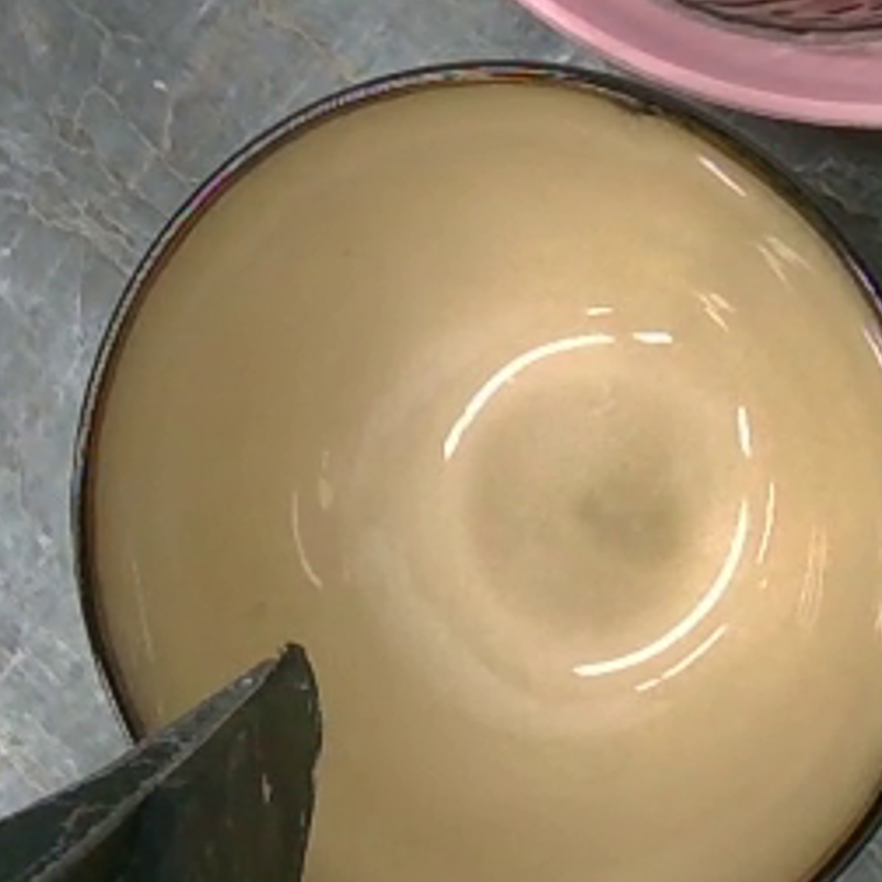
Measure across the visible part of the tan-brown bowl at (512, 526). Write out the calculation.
Physical size ≈ 12.8 cm
Opposite edges: (213, 180), (834, 873)
Size in pixels = √((834 − 213)² + (873 − 180)²) = 931 px
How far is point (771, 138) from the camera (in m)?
0.238
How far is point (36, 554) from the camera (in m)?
0.281
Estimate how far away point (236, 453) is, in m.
0.217
